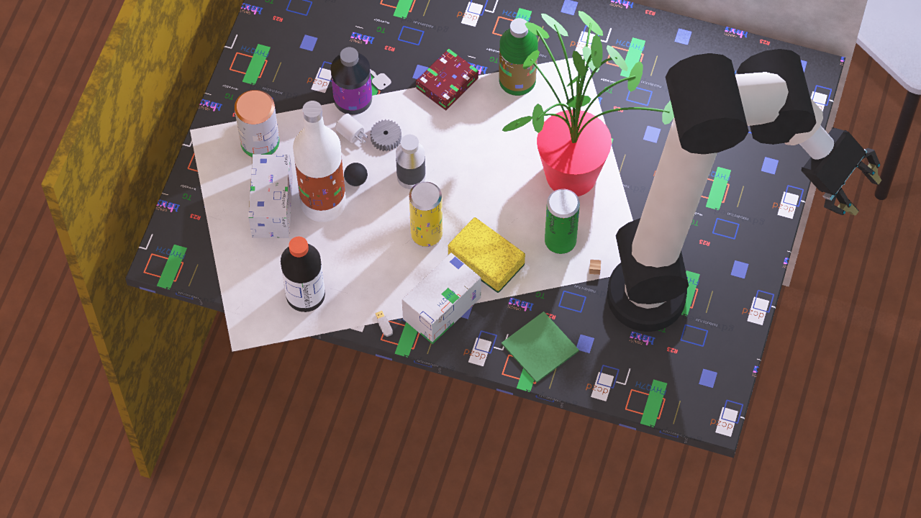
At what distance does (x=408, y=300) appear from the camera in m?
3.671

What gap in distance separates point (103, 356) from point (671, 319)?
1049 millimetres

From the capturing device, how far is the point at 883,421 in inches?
182.90

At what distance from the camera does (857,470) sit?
15.083 ft

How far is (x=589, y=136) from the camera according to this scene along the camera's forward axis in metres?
3.766

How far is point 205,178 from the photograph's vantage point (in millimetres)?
3860

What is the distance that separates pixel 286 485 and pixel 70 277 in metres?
0.661

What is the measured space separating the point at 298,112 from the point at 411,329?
455 millimetres

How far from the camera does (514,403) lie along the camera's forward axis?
4667 mm

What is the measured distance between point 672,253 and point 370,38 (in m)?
0.754

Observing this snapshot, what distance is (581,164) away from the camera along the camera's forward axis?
3.742m

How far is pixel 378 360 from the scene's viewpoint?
4712 millimetres

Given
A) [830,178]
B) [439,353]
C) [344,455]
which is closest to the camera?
[830,178]

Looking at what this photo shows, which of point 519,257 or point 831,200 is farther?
point 519,257

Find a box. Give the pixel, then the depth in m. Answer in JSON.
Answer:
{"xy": [447, 79], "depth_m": 3.914}

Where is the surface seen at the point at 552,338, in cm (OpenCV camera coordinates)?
(14.9, 12.9, 371.6)

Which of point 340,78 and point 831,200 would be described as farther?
point 340,78

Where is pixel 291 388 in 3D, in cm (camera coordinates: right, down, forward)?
(-34.5, 26.3, 468.5)
